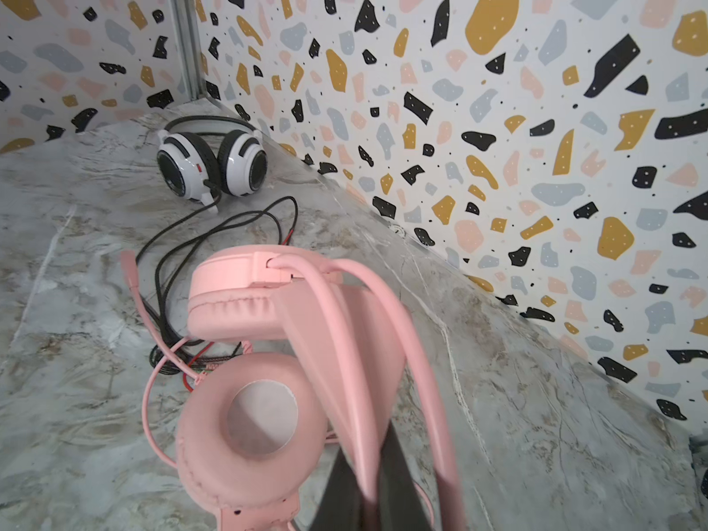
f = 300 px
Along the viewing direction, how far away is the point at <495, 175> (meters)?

0.457 meters.

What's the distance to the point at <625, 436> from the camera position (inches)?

17.0 inches.

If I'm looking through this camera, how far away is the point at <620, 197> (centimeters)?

37.7 centimeters.

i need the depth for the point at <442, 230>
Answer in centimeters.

56.5 centimeters.

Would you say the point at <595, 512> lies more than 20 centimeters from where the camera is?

Yes.

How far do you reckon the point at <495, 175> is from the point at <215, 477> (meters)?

0.481 meters.

